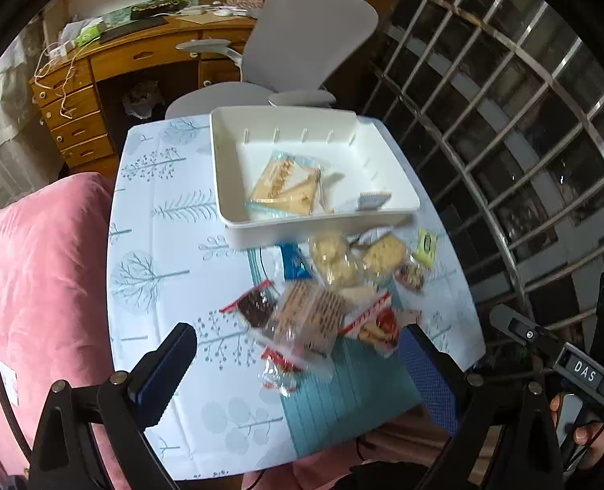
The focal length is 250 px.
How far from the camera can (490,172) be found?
503 millimetres

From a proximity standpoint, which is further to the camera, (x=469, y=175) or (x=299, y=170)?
(x=469, y=175)

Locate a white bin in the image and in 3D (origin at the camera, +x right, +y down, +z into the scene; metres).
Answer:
(231, 177), at (-0.124, -0.120, 0.417)

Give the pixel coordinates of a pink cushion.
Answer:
(33, 274)

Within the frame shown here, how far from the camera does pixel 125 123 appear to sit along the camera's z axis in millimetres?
1059

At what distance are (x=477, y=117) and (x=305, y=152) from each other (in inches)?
19.05

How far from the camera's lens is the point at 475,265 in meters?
0.575

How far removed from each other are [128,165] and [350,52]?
0.675m

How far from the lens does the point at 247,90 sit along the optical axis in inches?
33.73

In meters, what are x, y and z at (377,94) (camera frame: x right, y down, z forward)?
(0.283, -0.567, 0.782)

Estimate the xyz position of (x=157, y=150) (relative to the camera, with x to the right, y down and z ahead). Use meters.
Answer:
(-0.285, -0.193, 0.413)

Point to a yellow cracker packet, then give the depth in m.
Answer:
[285, 183], 0.403 m

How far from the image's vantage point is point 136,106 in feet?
3.392

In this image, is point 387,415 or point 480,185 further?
point 480,185

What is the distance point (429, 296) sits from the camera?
16.46 inches

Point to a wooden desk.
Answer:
(94,76)

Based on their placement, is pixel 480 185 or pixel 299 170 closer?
pixel 299 170

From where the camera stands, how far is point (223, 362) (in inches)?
11.42

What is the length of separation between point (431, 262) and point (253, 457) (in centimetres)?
44.9

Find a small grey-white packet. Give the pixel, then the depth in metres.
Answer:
(373,197), 0.316 metres

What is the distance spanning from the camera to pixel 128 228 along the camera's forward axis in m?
0.332

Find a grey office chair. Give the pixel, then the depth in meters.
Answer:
(296, 48), 0.661 meters

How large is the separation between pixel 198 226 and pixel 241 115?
0.216 metres
